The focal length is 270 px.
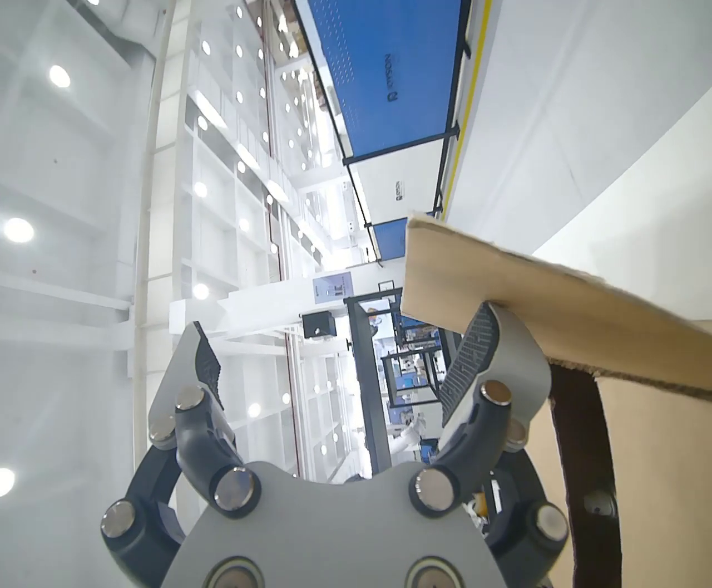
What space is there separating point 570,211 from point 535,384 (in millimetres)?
1666

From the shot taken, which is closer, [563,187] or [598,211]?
[598,211]

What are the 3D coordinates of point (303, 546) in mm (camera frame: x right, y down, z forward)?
(-8, 46, 51)

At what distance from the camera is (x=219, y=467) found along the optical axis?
0.063 metres

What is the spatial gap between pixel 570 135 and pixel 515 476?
1.657 m

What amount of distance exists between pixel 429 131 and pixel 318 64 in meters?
1.270

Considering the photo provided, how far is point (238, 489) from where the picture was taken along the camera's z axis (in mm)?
56

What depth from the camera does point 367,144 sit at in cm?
267.3

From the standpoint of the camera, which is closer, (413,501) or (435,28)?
(413,501)

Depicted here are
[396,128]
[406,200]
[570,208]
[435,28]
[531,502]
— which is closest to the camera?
[531,502]

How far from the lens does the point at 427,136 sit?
2662mm

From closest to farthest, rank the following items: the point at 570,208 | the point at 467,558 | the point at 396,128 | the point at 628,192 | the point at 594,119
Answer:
the point at 467,558 → the point at 628,192 → the point at 594,119 → the point at 570,208 → the point at 396,128

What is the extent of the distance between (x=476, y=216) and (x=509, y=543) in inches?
116.66

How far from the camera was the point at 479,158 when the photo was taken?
2.223 m

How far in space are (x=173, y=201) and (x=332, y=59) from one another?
112.21 inches

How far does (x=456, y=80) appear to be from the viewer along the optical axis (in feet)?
6.884

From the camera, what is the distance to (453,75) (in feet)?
6.770

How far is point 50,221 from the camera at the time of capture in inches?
104.53

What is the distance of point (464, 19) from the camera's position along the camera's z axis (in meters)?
1.651

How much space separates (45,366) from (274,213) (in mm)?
4277

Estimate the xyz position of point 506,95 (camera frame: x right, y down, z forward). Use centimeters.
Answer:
(100.0, -129.9, 156.8)

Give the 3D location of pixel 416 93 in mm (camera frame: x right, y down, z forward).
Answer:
(595, -1785, 2193)
